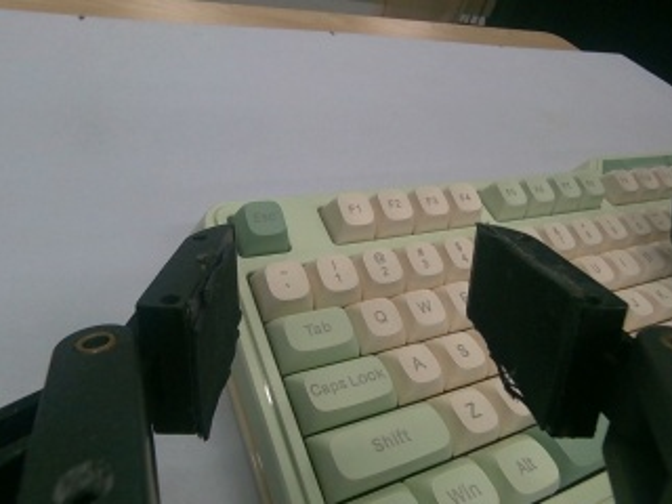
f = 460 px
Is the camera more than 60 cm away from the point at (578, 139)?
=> no
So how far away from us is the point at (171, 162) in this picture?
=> 9.0 in
